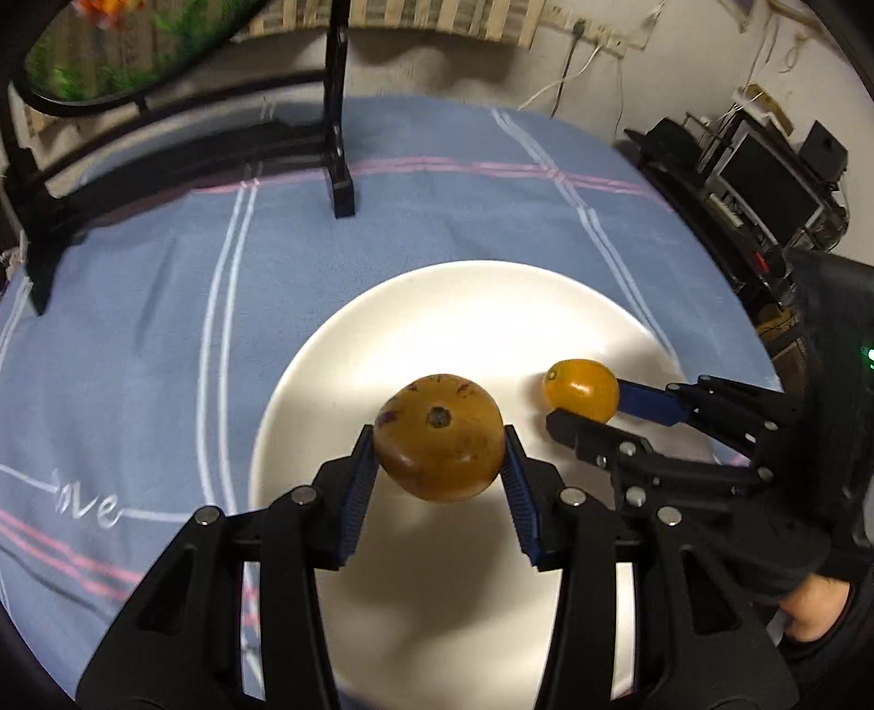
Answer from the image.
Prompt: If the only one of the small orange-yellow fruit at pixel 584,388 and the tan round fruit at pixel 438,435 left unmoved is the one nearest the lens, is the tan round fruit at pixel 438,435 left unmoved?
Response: yes

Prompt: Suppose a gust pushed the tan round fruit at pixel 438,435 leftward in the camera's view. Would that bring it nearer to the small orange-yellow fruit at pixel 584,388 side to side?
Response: no

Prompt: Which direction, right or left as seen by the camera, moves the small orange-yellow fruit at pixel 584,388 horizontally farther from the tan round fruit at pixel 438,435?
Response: right

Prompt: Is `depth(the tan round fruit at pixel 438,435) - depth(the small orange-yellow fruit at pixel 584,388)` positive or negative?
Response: negative

